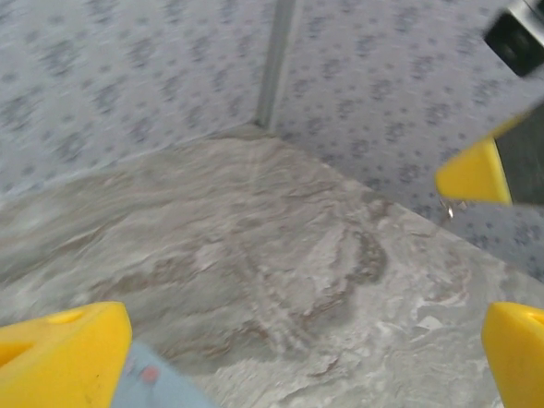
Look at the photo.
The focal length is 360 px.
lateral and vertical fingertip move to the tin at (152, 380) - Left by 102 millimetres and down by 161 millimetres.
